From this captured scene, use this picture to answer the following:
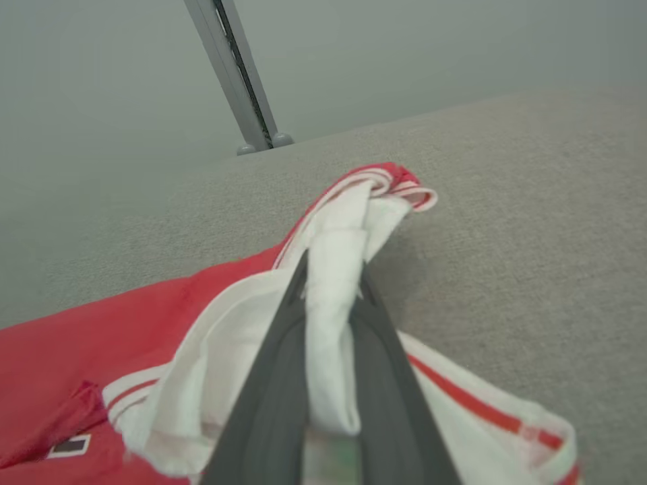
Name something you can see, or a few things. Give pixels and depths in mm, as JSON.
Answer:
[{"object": "cloth", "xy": [41, 357], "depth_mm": 178}]

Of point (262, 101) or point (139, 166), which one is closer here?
point (262, 101)

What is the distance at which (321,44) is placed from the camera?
1.721ft

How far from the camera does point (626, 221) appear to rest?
167 mm

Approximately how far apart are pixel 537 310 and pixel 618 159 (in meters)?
0.141

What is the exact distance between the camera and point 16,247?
0.303 metres

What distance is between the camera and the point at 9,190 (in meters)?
0.681

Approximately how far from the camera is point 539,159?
0.718 feet

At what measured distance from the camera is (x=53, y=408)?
0.154m

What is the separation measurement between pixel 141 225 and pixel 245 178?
94mm

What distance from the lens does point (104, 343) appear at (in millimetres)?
175

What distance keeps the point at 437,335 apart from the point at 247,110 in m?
0.555

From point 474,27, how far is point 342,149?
40.1 centimetres

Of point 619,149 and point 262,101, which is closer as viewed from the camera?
point 619,149

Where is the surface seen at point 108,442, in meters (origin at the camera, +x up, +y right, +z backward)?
(-0.086, -0.093, -0.142)

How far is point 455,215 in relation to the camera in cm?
19.7

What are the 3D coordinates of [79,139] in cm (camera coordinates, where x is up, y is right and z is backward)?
(19.1, -45.0, -60.9)

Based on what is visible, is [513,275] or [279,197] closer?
[513,275]
